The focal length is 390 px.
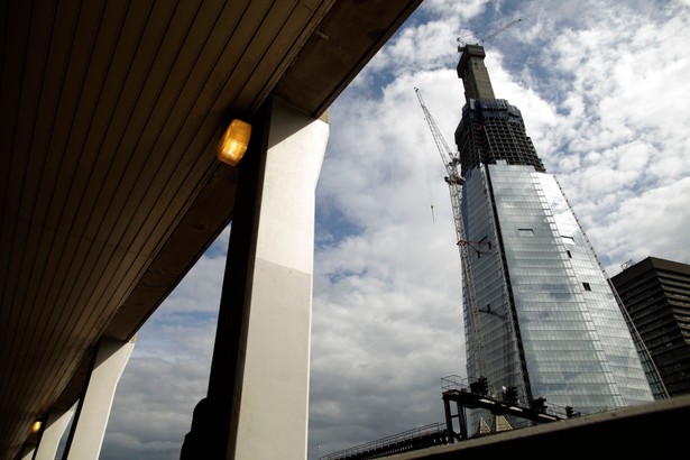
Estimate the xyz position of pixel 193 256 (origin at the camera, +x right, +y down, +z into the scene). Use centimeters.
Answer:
(-218, 38, 560)

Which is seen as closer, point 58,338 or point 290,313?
point 290,313

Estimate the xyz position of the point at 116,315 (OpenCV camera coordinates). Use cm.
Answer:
(-434, 163, 739)

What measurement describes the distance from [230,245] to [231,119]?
1217 mm

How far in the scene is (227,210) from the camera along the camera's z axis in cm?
470

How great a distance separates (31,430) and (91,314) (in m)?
11.5

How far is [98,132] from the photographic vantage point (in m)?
3.90

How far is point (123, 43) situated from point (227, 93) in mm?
849

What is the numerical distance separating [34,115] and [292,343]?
3366 millimetres

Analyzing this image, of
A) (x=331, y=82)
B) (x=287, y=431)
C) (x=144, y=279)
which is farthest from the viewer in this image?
(x=144, y=279)

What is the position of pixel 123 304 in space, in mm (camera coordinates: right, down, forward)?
(-3965, 1338, 6996)

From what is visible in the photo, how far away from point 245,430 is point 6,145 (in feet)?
12.8

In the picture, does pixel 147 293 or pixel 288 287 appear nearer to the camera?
pixel 288 287

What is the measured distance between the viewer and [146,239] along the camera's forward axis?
5414 millimetres

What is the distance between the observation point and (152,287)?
6363 mm

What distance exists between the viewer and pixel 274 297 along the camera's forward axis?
2693mm

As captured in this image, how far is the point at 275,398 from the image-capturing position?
2.40m

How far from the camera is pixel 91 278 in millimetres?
6156

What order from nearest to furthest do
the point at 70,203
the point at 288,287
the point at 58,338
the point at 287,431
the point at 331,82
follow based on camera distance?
the point at 287,431 → the point at 288,287 → the point at 331,82 → the point at 70,203 → the point at 58,338

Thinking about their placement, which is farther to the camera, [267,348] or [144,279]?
[144,279]

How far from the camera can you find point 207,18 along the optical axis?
290 cm

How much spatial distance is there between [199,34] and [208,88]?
0.51 m

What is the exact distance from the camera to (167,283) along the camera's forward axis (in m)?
6.27
